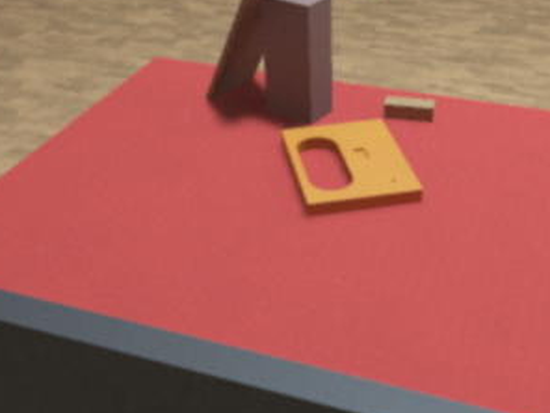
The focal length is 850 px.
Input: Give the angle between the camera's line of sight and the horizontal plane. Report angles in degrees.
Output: 33
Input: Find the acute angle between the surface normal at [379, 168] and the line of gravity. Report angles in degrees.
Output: 0
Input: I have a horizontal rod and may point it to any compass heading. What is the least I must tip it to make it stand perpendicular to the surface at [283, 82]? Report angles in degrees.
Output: 0
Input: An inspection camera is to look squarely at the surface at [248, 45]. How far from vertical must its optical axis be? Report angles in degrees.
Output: 63
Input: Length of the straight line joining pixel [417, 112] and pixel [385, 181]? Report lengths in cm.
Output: 17.3
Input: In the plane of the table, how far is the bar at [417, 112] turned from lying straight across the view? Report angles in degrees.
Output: 16
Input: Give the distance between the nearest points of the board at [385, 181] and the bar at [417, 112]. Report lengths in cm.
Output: 3.3
